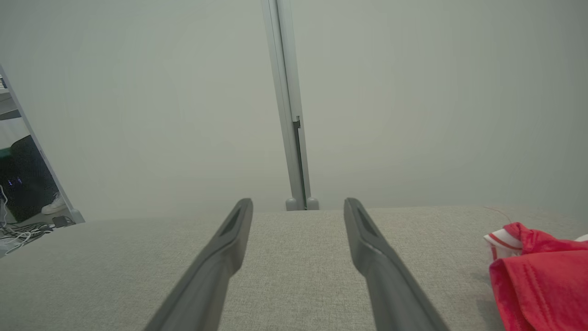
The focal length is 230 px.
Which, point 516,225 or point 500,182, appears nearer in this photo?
point 516,225

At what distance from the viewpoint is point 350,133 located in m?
0.639

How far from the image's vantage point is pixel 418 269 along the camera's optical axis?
0.813 feet

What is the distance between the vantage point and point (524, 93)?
0.522 metres

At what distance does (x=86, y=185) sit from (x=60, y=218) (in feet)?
2.410

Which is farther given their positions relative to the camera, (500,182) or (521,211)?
(500,182)

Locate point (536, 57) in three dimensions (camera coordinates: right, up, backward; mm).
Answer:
(568, 294, -492)

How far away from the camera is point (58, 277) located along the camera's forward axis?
0.338 meters

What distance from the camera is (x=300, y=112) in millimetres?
647

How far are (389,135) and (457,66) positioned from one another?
8.68 inches

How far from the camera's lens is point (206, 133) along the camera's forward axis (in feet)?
2.362

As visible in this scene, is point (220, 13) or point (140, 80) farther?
point (140, 80)

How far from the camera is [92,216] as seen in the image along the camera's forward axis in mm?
950

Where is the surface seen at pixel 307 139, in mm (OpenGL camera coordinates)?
(41, 130, -670)

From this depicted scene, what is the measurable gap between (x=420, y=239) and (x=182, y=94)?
0.731 m

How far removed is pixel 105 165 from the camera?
839mm

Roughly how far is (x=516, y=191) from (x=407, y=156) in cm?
31.4
